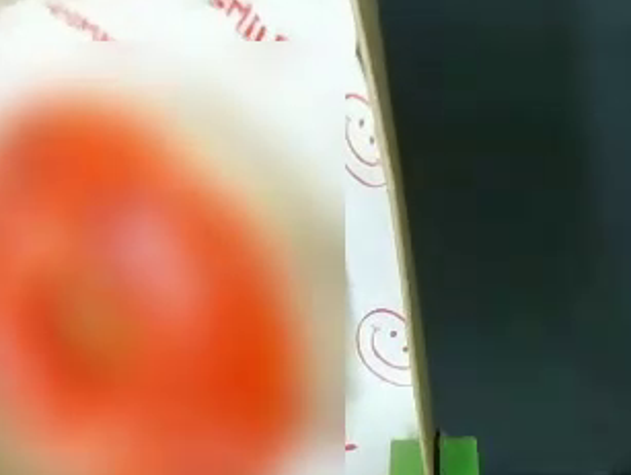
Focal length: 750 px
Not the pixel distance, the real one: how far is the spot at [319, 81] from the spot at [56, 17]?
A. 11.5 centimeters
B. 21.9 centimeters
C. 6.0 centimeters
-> C.
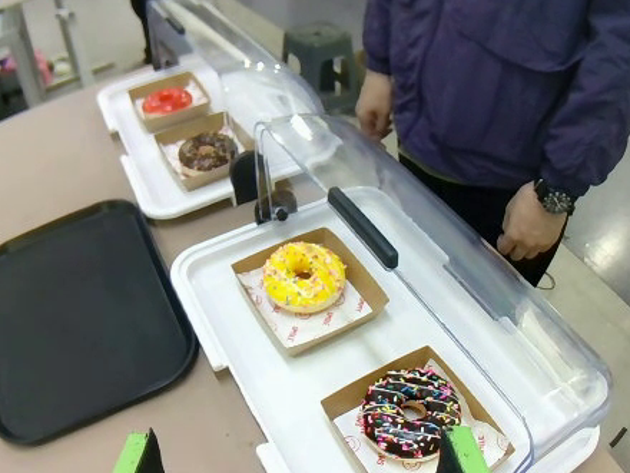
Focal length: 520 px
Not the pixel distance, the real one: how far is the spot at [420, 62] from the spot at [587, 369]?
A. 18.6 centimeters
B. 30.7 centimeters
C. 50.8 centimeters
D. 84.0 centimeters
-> C.
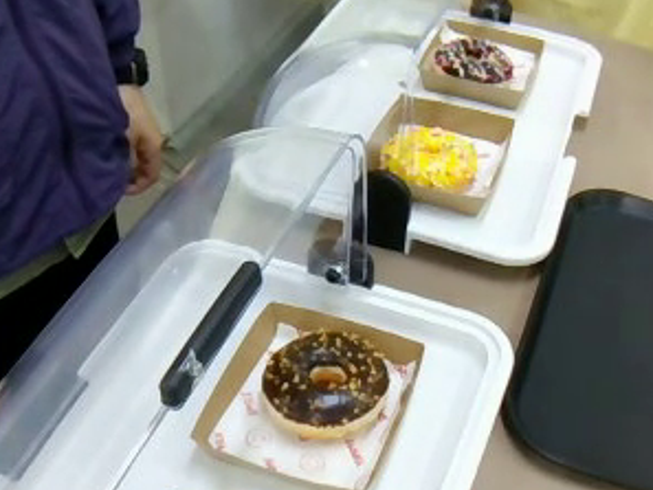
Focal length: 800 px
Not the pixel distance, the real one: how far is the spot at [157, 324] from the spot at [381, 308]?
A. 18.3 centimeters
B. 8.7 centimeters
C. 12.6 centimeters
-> A.
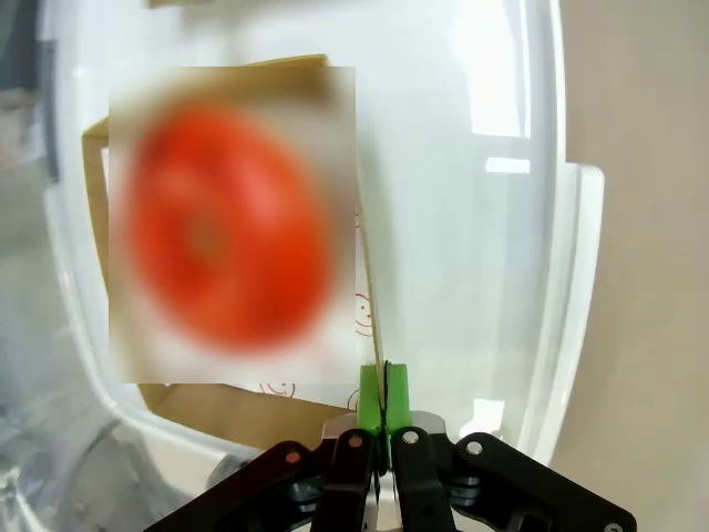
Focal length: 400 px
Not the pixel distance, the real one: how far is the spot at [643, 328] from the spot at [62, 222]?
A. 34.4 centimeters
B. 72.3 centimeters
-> A.
